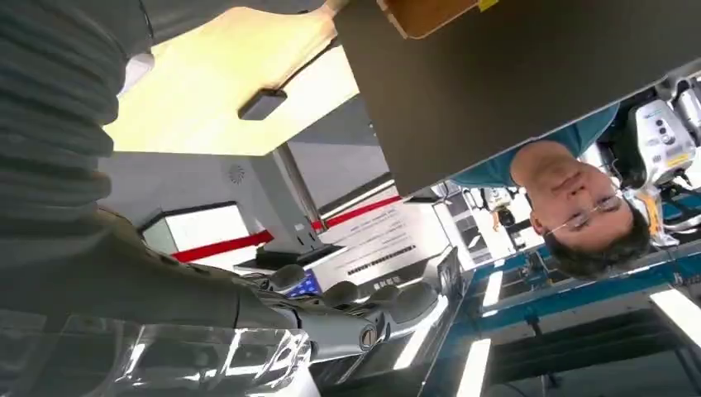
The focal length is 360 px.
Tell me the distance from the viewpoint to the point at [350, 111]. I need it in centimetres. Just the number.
314
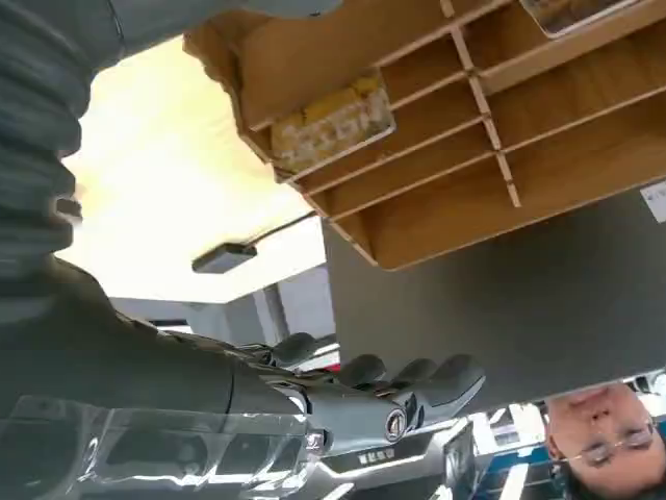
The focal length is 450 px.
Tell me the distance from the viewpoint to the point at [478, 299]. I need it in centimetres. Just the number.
34
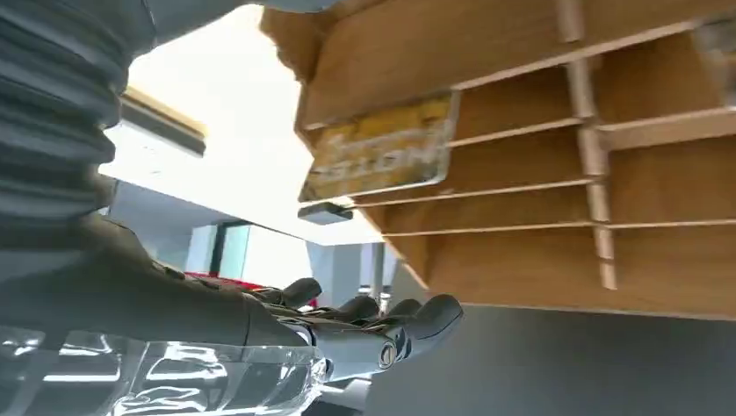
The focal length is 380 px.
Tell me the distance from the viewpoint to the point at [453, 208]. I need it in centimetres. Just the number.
19
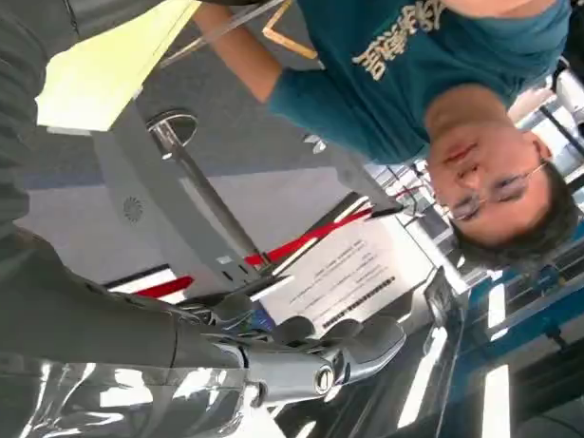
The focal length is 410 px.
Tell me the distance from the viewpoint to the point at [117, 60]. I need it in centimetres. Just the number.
56
